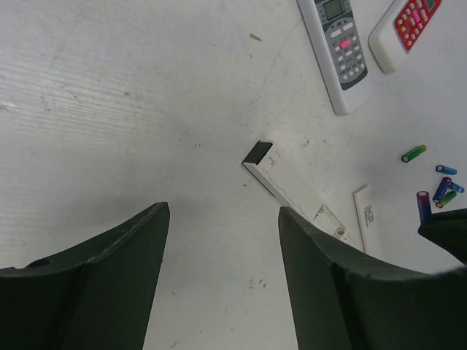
Taking x as the pixel column, increasing rightward, which object would argmin over x return: the green-yellow battery located at (419, 149) or the narrow white remote located at (330, 22)?

the narrow white remote

When the narrow white remote located at (330, 22) is pulled away from the green-yellow battery located at (419, 149), which side of the narrow white remote located at (330, 22) goes last, left or right?

right

If a ripple spread out evenly in all directions from the camera, which object would it pass second, the narrow white remote located at (330, 22) or the blue battery located at (446, 180)?

the blue battery

Sweeping upward from the bottom border of the picture, would the blue battery located at (446, 180) be reached after the narrow white remote located at (330, 22)?

no

Which way should the wrist camera pan, left or right, to push the blue battery located at (446, 180) out of the image soonest?

left

Suppose a haze effect is added that grows stronger toward the bottom of the picture; which of the green-yellow battery located at (419, 149) or the narrow white remote located at (330, 22) looks hazier?

the green-yellow battery

